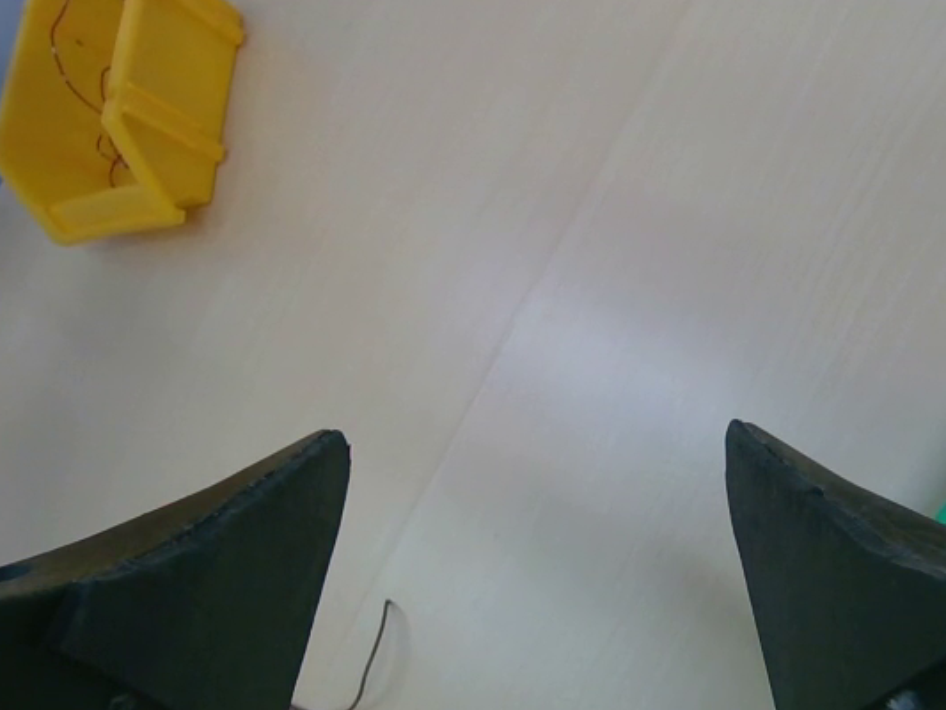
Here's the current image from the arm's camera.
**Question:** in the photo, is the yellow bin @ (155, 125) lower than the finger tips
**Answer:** no

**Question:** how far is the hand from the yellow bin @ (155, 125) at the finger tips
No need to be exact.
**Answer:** roughly 375 mm

